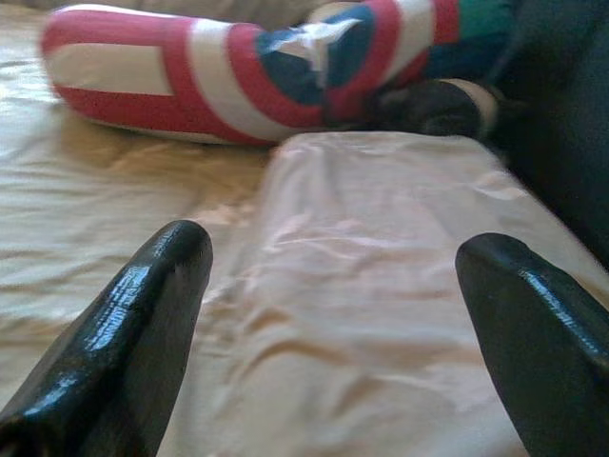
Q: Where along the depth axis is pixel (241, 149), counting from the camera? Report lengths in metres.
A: approx. 0.718 metres
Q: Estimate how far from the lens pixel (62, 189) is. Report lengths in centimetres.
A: approx. 57.8 centimetres
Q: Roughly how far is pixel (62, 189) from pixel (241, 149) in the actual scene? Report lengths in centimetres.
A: approx. 30.0 centimetres
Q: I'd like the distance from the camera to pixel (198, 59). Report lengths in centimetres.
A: approx. 61.0 centimetres
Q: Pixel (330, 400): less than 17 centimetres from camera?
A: nope
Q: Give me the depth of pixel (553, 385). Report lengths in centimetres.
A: approx. 6.6 centimetres
